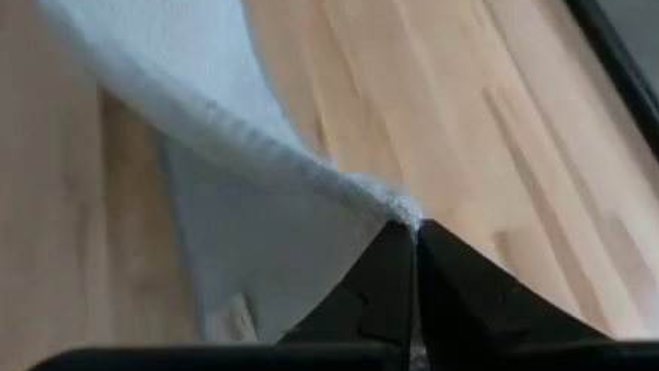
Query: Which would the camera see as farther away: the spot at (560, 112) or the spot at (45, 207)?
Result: spot at (560, 112)
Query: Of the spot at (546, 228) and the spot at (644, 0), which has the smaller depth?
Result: spot at (546, 228)
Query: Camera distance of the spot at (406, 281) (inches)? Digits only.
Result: 3.0
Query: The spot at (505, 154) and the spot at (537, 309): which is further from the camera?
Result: spot at (505, 154)
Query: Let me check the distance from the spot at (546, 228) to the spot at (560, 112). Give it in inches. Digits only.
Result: 4.4
